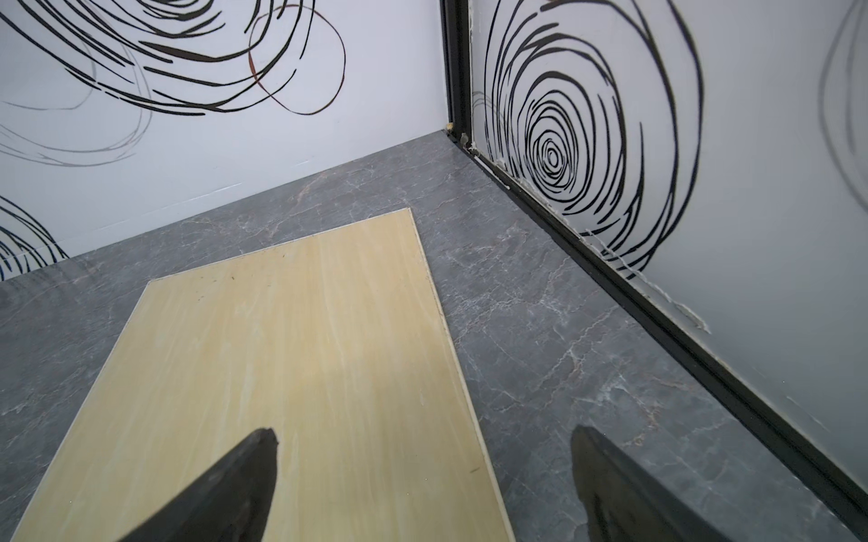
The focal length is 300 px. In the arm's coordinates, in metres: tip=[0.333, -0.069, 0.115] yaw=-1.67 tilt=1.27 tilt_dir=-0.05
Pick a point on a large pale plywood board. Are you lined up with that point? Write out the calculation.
Large pale plywood board: pixel (296, 337)
Going straight down, the gripper lands at: (450, 511)
Error right in the image ≈ -0.125 m
Error up in the image ≈ 0.113 m
Image right, in the arm's axes = (cos(yaw), sin(yaw)) = (cos(-1.67), sin(-1.67)) = (-0.099, -0.995)
Image up, in the arm's axes = (-sin(yaw), cos(yaw)) = (0.995, -0.099)
Move = error right × image right + error up × image up = -0.125 × (-0.099, -0.995) + 0.113 × (0.995, -0.099) = (0.125, 0.113) m
New position = tip + move = (0.333, -0.069) + (0.125, 0.113) = (0.458, 0.044) m
Distance to move = √(0.125² + 0.113²) = 0.169 m
Lined up (within 0.02 m)? 0.169 ≥ 0.02, so no
